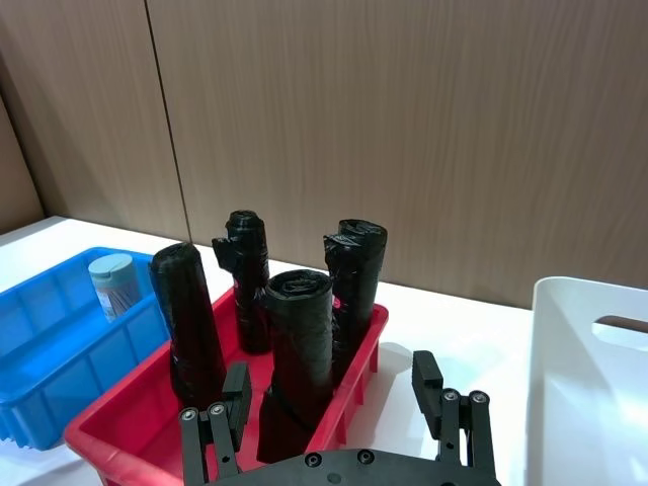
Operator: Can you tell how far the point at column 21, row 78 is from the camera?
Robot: 0.716 metres
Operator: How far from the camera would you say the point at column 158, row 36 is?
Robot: 0.569 metres
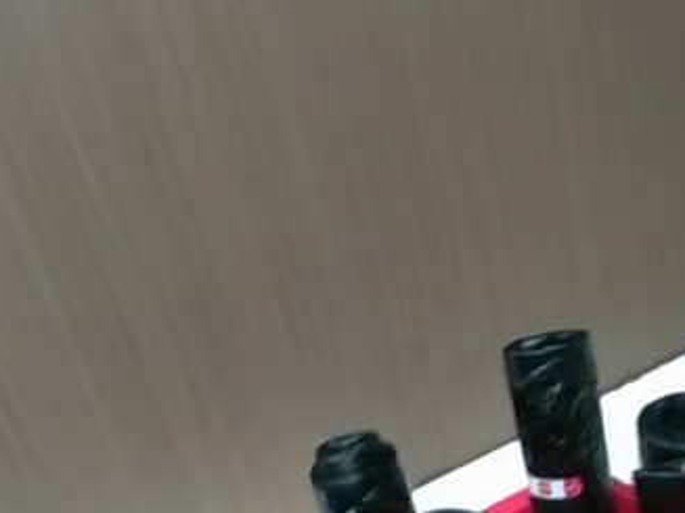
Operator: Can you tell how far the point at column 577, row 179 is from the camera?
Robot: 0.623 metres
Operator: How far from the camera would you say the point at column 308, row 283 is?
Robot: 0.550 metres
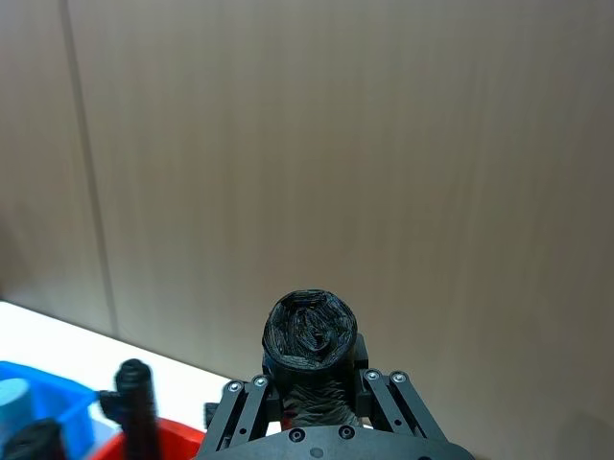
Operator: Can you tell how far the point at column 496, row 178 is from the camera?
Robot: 0.362 metres
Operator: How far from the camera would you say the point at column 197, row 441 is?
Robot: 0.398 metres
